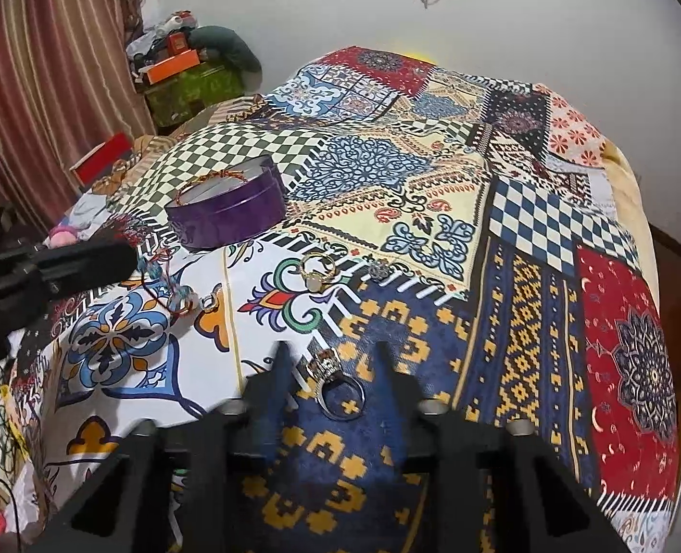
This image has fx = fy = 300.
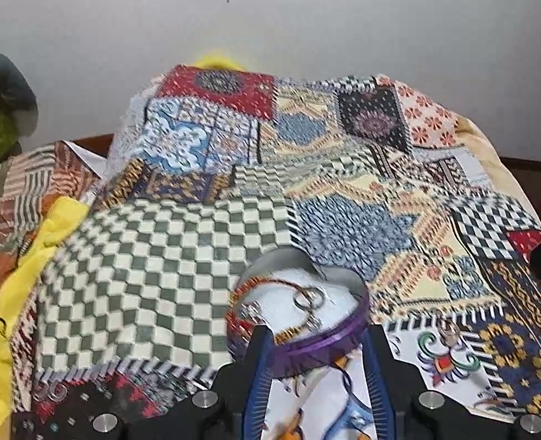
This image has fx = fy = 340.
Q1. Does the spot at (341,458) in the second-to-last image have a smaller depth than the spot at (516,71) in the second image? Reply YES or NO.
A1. YES

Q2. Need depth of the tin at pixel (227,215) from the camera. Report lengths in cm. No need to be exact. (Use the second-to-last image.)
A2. 17 centimetres

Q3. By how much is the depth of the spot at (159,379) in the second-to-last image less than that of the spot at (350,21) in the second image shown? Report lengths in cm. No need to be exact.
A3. 114 centimetres

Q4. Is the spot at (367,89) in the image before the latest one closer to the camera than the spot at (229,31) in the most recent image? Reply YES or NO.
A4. YES

